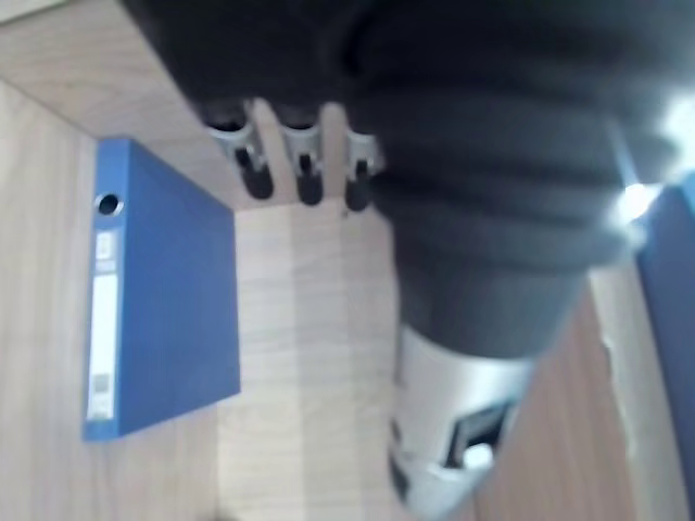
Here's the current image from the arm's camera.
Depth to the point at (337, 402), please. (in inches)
17.5 in

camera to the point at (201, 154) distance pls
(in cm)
35.6 cm

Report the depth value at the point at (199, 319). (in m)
0.407 m

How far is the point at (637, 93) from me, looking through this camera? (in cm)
4.1 cm

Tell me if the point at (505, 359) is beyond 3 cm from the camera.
Yes

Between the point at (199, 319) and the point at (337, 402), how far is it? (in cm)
20.8 cm

